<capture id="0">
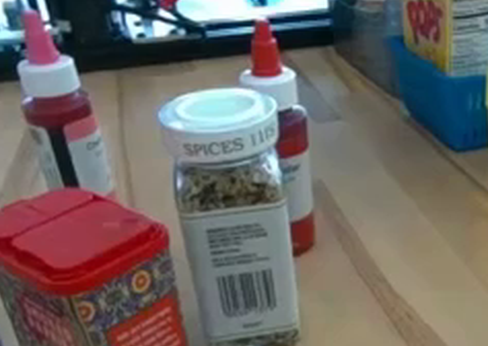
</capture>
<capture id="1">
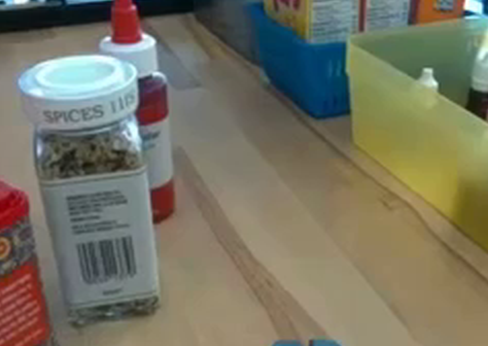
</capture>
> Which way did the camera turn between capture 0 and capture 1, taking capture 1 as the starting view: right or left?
Left
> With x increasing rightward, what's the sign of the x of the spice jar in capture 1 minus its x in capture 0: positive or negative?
Negative
